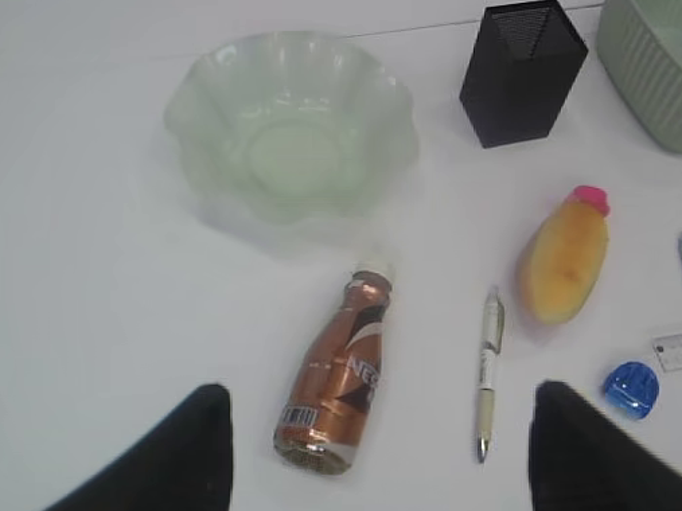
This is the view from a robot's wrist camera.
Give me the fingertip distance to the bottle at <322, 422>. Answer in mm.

328 mm

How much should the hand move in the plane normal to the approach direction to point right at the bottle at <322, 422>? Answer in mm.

left 35 mm / down 187 mm

